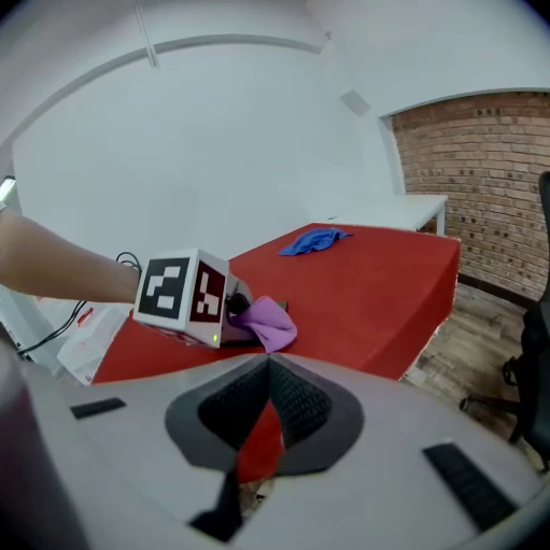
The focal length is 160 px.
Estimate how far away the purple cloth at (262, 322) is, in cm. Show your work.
Actual size ≈ 8.7 cm
Edge pixels: (248, 308), (285, 345)
Apparent size = √((285 − 248)² + (345 − 308)²) = 52 px
Distance = focal length × actual size ÷ apparent size = 160 × 8.7 ÷ 52 = 26.8 cm
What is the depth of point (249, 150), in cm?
76.7
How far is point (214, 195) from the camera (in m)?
0.78
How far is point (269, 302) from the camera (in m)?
0.28
